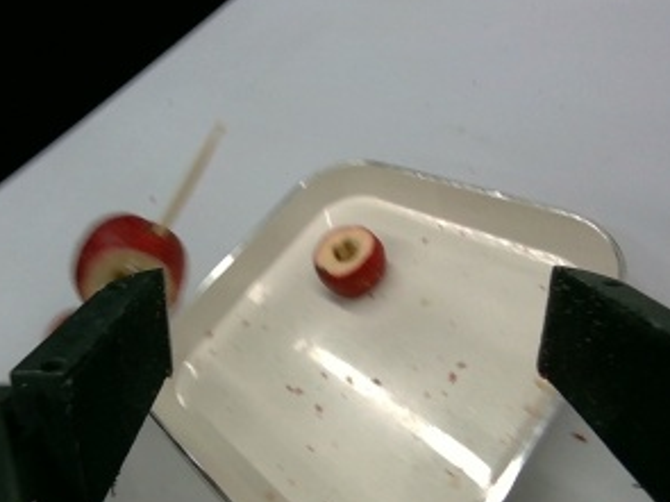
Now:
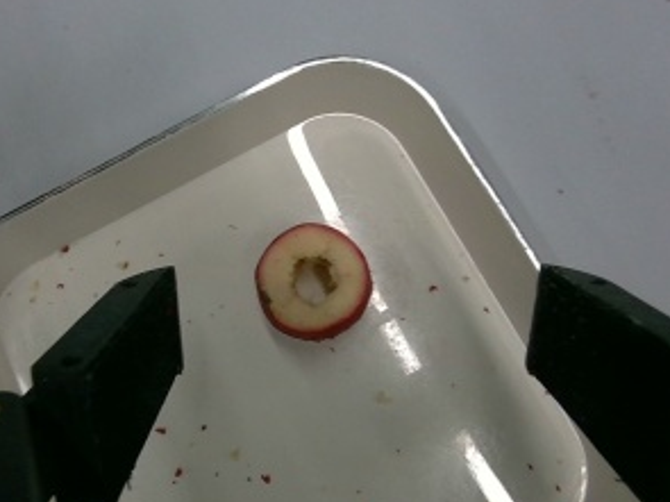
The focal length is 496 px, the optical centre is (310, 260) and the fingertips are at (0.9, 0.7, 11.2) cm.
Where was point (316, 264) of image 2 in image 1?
[344, 245]
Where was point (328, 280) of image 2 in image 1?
[352, 248]
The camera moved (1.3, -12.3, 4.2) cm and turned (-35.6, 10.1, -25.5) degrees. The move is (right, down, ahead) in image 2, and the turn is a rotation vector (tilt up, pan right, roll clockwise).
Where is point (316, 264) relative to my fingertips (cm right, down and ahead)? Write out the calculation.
Match in image 1: (344, 245)
Lens distortion: small
With the camera's turn undone = (344, 245) rotated by (35.6, -10.1, 25.5) degrees = (339, -106)
Parallax in y = -106 − 264 = -370 px
Pixels from centre = -106 − 260 = -366 px
Depth = (focal length × move down − pixels from centre × move ahead) ÷ parallax = (496 × (-12.3) − (-366) × 4.2) ÷ (-370) = (-6100.8 − (-1537.2)) ÷ (-370) = -4563.6 ÷ (-370) = 12.3 cm
Right of the camera = (x − centre x) × depth ÷ focal length = (316 − 310) × 12.3 ÷ 496 = 0.1 cm
Down from the camera = (y − centre y) × depth ÷ focal length = (264 − 260) × 12.3 ÷ 496 = 0.1 cm
Offset = (right, down, depth) − fingertips = (0.1, 0.1, 12.3) − (0.9, 0.7, 11.2) = (-0.8, -0.6, 1.1) cm
Is that point where the fingertips would close? maybe
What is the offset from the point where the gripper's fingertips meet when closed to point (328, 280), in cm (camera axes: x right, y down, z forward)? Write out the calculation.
Match in image 1: (352, 248)
Lens distortion: small
With the camera's turn undone = (352, 248) rotated by (35.6, -10.1, 25.5) degrees = (346, -96)
Parallax in y = -96 − 280 = -376 px
Pixels from centre = -96 − 260 = -356 px
Depth = (focal length × move down − pixels from centre × move ahead) ÷ parallax = (496 × (-12.3) − (-356) × 4.2) ÷ (-376) = (-6100.8 − (-1495.2)) ÷ (-376) = -4605.6 ÷ (-376) = 12.2 cm
Right of the camera = (x − centre x) × depth ÷ focal length = (328 − 310) × 12.2 ÷ 496 = 0.4 cm
Down from the camera = (y − centre y) × depth ÷ focal length = (280 − 260) × 12.2 ÷ 496 = 0.5 cm
Offset = (right, down, depth) − fingertips = (0.4, 0.5, 12.2) − (0.9, 0.7, 11.2) = (-0.5, -0.2, 1.0) cm
Is that point where the fingertips would close? maybe
